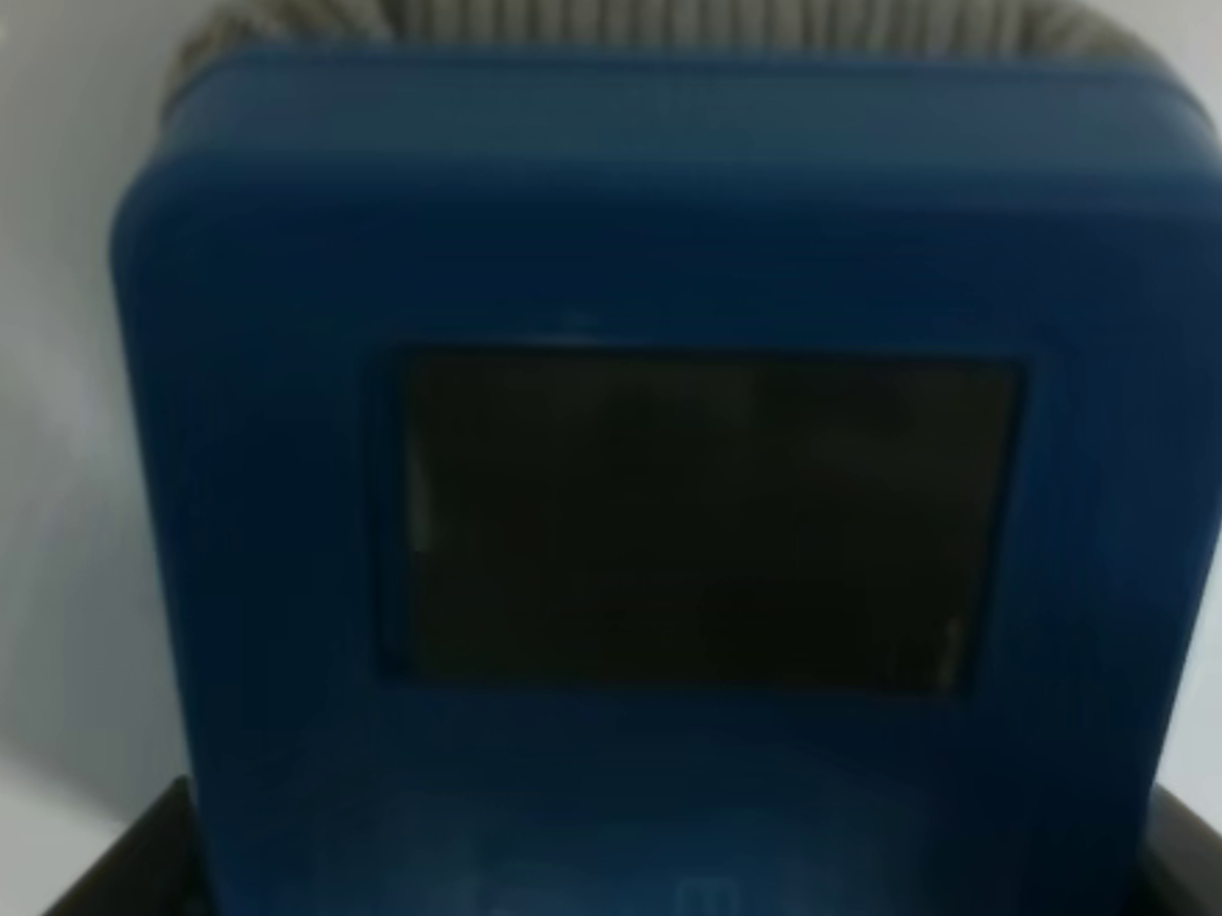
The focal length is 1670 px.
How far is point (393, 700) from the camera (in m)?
0.090
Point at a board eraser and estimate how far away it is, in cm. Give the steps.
Location: (700, 672)
Edge pixels: (162, 565), (1206, 565)
Span in the image = 1206 - 162 = 1044 px
Physical span ≈ 5.4 cm
Distance from the camera = focal length · physical span / span in the image = 1670 · 5.4 / 1044 = 8.6 cm
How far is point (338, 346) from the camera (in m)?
0.080
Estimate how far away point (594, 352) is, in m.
0.081
